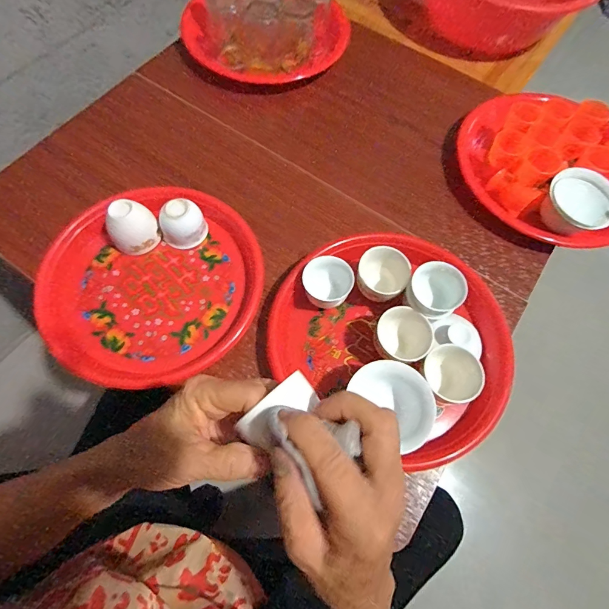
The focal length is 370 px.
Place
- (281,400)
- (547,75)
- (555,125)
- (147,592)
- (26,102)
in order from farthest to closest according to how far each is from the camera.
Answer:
(547,75)
(26,102)
(555,125)
(147,592)
(281,400)

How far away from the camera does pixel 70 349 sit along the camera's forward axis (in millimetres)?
383

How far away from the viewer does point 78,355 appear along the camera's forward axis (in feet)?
1.25

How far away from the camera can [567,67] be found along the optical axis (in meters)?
1.74

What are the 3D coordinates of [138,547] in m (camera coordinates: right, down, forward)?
(-0.170, 0.249, 0.375)

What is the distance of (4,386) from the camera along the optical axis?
2.962 feet

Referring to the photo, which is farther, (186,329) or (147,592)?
(186,329)

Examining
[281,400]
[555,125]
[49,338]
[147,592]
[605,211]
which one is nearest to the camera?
[281,400]

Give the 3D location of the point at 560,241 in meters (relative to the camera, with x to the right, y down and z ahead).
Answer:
(0.309, -0.076, 0.442)

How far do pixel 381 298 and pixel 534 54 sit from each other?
621 mm

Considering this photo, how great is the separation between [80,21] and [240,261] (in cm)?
55.7

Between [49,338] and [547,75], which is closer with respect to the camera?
[49,338]

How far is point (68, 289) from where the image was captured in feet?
1.37

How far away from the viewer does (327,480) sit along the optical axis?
0.612 feet

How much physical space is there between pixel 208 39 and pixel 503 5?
20.61 inches

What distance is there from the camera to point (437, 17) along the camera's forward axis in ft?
2.27

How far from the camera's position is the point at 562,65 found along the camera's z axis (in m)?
1.74

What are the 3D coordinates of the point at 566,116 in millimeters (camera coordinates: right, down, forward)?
(337, -242, 472)

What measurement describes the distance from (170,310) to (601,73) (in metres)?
2.18

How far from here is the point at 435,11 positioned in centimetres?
68.8

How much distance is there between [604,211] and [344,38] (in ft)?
1.45

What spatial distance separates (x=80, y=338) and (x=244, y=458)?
0.27m

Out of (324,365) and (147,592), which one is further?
(324,365)
